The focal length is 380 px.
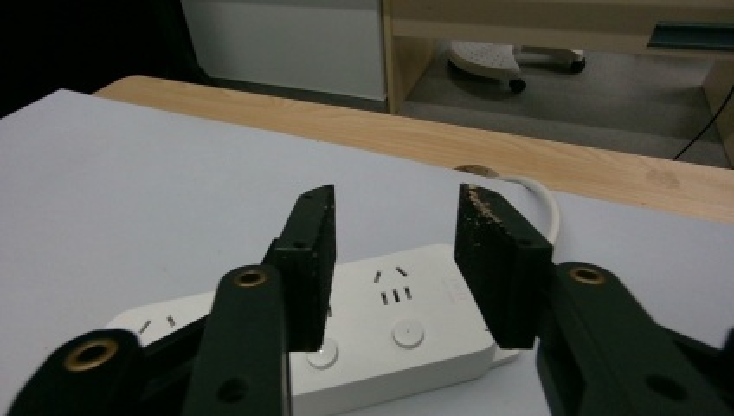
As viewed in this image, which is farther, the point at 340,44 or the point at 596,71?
the point at 596,71

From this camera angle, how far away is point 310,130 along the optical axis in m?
0.44

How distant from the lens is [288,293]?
0.269 feet

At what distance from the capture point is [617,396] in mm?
48

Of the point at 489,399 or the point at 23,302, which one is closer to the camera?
the point at 489,399

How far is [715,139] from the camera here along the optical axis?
51.77 inches

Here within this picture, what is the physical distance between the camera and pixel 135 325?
0.20 metres

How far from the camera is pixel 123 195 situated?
34.1cm

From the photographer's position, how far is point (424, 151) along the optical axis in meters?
0.38

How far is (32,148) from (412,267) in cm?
46.5

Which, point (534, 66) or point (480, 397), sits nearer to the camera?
point (480, 397)

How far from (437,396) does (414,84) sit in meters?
1.71

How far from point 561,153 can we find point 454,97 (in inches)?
55.69

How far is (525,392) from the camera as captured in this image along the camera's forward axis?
19.0 centimetres

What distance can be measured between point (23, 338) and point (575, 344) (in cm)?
31.3

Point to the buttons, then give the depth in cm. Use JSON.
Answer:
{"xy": [409, 333], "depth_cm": 18.2}

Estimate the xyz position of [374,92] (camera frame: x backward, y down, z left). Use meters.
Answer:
(-1.390, -0.432, -0.035)

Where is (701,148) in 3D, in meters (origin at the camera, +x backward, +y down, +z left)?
(-1.285, -0.211, -1.160)
